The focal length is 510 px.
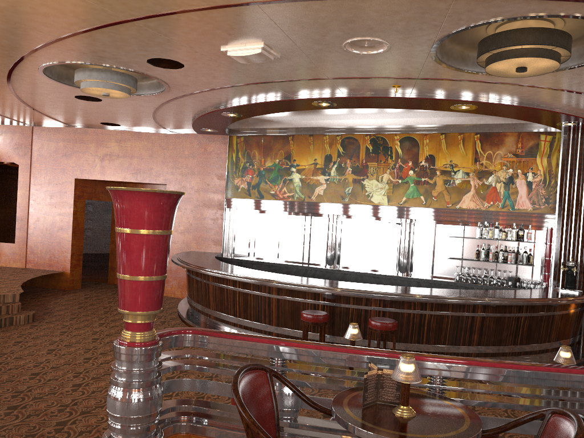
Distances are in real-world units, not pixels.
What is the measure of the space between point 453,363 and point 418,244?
694cm

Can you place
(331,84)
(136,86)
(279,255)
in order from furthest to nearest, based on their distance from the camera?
(279,255) → (136,86) → (331,84)

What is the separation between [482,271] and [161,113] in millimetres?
6310

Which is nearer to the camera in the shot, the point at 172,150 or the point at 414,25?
the point at 414,25

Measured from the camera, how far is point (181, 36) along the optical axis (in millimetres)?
4901

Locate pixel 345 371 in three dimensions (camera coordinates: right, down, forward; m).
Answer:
(0.28, 0.77, 2.66)

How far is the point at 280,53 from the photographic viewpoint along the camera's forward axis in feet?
17.2

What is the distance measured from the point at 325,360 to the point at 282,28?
313 cm

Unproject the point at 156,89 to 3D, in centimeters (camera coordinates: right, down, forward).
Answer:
(-198, -200, 740)

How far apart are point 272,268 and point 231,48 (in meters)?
5.59

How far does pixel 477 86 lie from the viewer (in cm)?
602

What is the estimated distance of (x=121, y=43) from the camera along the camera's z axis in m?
5.24

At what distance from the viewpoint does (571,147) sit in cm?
794

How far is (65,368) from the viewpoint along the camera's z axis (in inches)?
231

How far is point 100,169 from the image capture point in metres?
11.0

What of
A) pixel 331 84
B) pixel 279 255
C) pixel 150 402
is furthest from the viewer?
pixel 279 255

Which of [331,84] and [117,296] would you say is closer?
[331,84]

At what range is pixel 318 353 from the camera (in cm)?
262

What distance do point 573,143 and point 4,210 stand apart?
17024 mm

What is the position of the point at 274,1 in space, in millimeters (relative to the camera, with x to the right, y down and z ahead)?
(-136, -1755, 3962)

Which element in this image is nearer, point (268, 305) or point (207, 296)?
point (268, 305)

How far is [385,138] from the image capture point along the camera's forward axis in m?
9.35

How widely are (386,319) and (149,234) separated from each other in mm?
4261
